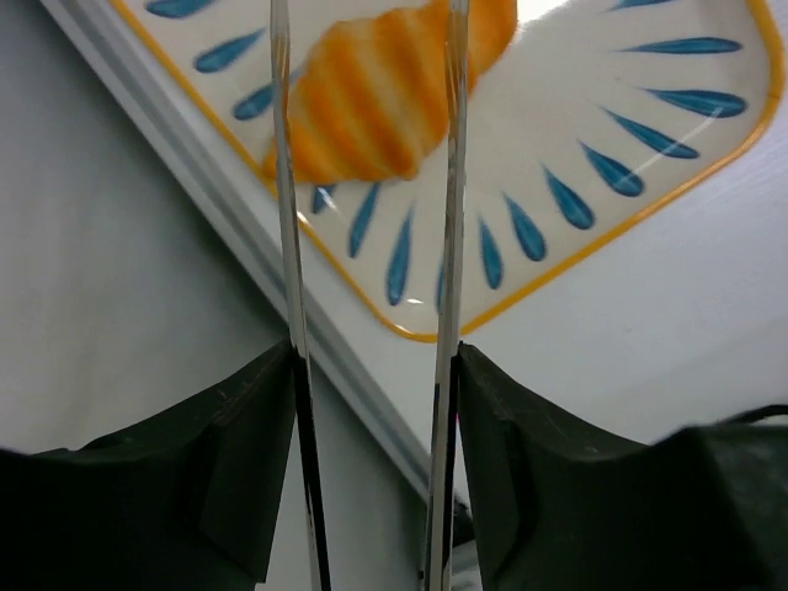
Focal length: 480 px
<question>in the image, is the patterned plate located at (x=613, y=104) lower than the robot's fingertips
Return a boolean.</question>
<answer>false</answer>
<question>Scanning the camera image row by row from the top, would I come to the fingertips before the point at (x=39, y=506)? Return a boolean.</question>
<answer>true</answer>
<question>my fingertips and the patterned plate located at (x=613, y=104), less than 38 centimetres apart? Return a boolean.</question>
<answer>true</answer>
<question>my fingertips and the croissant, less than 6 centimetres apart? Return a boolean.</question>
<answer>false</answer>
